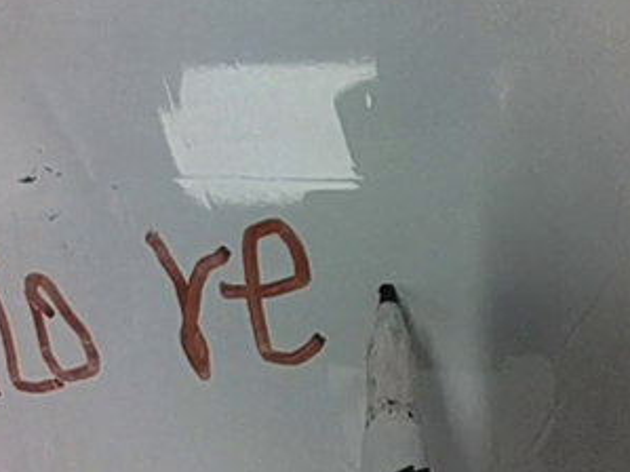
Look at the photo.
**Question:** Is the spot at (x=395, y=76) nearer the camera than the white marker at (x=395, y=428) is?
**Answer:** no

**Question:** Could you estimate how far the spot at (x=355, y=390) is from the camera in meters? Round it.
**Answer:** 0.15 m

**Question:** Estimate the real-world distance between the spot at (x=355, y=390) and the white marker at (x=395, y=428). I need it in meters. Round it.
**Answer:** 0.04 m

